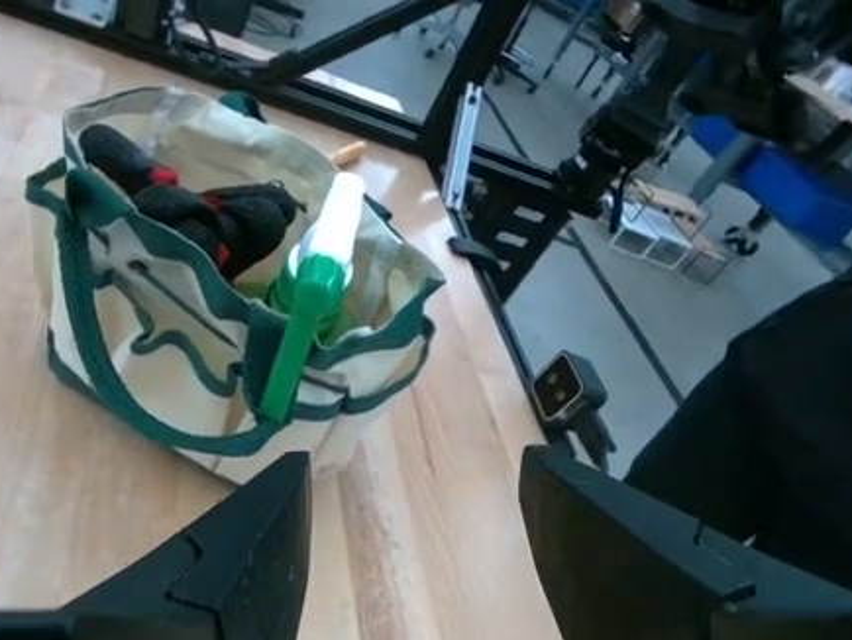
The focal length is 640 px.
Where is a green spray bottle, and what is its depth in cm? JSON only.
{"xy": [311, 285], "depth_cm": 20.4}
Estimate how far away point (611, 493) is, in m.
0.09
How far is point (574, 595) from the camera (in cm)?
8.7
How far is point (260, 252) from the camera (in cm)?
29.6
